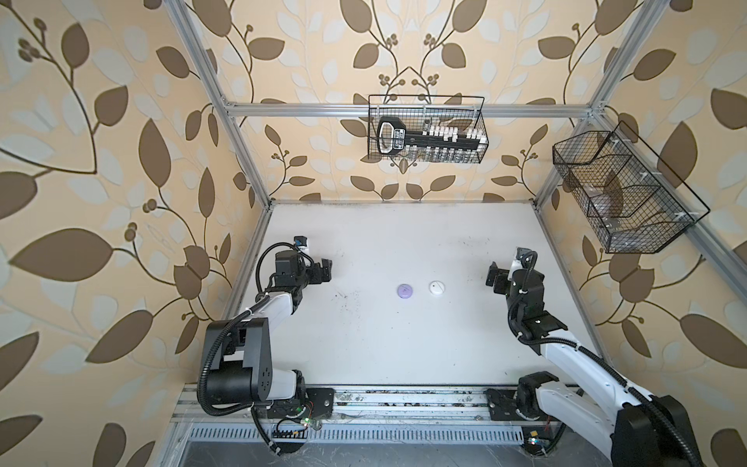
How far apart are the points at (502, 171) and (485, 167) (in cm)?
6.8
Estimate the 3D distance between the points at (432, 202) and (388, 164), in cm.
26.2
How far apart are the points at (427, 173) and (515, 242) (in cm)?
43.0
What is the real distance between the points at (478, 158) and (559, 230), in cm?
52.3
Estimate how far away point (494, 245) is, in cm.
108.7
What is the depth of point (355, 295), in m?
0.955
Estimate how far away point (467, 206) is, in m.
1.230
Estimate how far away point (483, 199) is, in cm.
124.7
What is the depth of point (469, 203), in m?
1.228
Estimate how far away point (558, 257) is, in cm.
110.6
